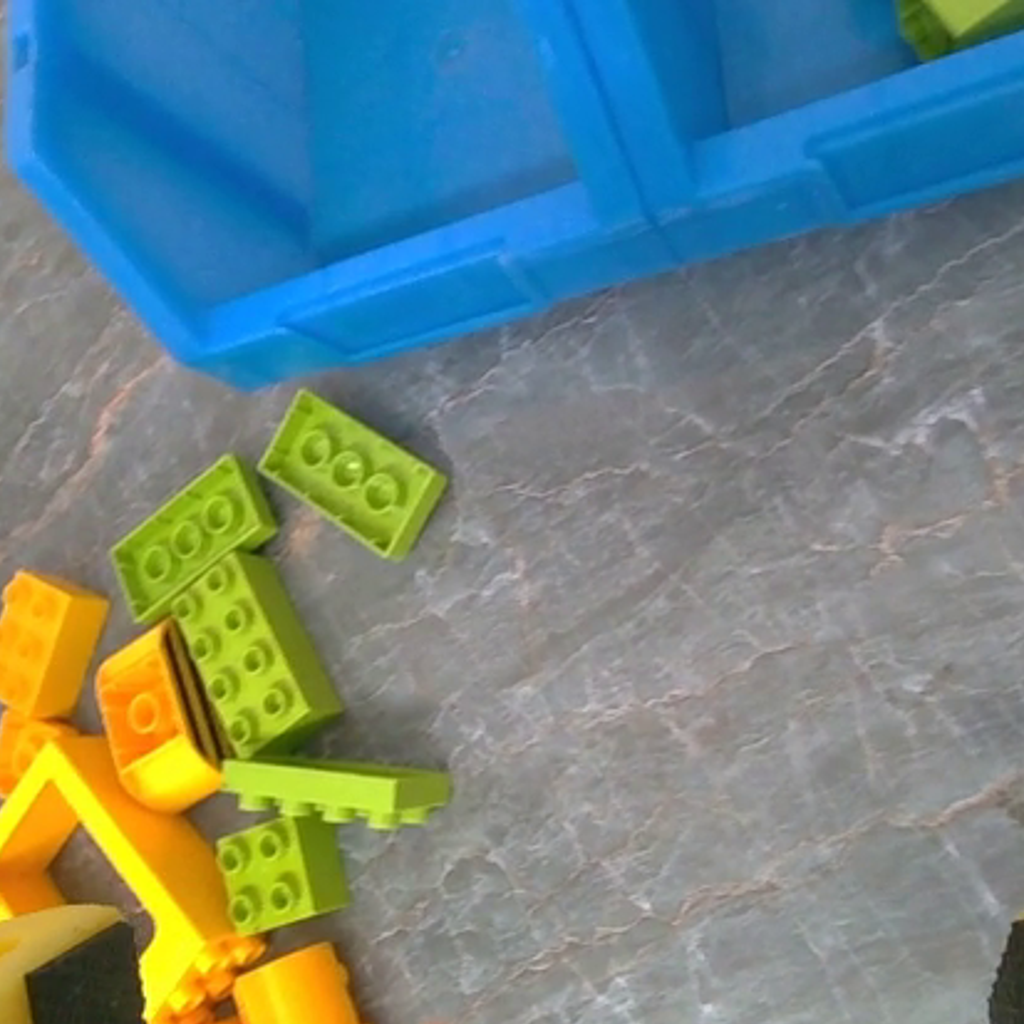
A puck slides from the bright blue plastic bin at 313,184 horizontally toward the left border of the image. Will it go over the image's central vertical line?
no
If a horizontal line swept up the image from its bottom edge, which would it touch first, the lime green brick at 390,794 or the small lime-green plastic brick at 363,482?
the lime green brick
